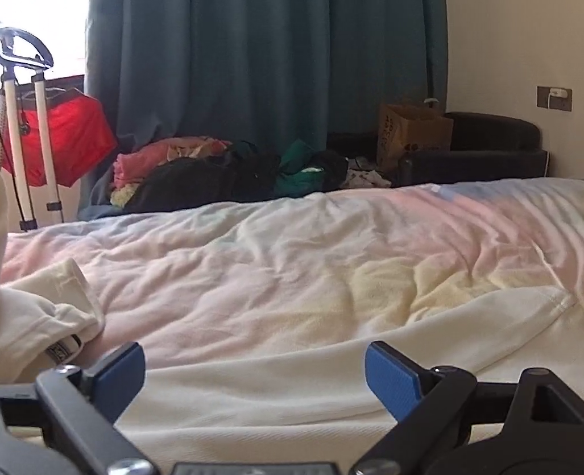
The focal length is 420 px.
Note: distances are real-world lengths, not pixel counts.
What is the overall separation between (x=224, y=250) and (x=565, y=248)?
477mm

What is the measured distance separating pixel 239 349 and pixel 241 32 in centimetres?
147.6

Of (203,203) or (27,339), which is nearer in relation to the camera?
(27,339)

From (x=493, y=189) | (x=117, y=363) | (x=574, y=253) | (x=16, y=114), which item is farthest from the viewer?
(x=16, y=114)

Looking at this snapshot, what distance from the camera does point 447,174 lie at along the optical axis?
1.187 m

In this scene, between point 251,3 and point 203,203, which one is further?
point 251,3

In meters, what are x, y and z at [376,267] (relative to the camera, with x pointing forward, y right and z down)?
(0.486, 0.099, 0.034)

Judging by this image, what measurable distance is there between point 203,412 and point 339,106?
166.2 centimetres

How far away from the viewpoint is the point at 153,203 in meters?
1.072

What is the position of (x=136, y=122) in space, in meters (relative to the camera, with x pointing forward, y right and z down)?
(1.428, -0.560, -0.423)

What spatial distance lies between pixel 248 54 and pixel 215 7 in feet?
0.758

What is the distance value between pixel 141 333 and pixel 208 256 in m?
0.165

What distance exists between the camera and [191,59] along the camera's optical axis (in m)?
1.467

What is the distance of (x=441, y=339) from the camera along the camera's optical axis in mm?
322

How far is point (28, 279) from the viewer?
1.230 feet

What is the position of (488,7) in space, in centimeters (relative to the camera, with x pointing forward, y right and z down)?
(151.9, 88.3, -100.5)

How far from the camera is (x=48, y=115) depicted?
1.101 metres

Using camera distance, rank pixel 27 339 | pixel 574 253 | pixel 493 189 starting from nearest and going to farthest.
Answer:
pixel 27 339
pixel 574 253
pixel 493 189

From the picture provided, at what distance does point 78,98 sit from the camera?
1133 mm

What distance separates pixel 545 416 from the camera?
79mm

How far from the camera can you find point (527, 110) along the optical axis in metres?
1.471

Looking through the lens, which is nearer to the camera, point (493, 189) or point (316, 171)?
point (493, 189)

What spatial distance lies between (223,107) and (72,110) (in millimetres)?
615
